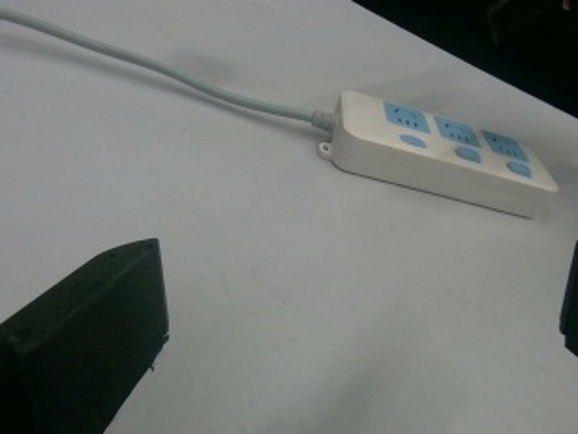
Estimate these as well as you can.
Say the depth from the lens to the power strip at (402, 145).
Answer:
roughly 27.1 centimetres
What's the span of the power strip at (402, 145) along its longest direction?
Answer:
roughly 16.6 centimetres
